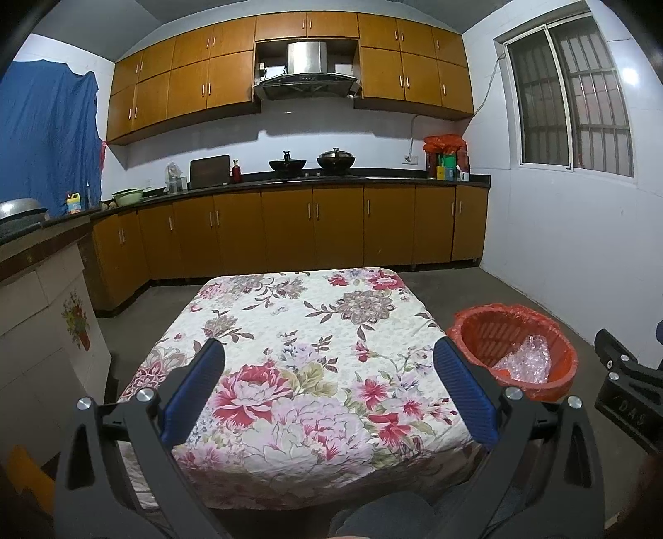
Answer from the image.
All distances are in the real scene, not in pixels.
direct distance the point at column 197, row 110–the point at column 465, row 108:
2.37 meters
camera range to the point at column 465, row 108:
1.76 meters
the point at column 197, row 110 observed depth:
1.59 meters
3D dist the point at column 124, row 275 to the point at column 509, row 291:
2.98 meters
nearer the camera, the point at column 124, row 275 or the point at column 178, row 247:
the point at column 124, row 275
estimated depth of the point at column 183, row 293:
1.77 meters
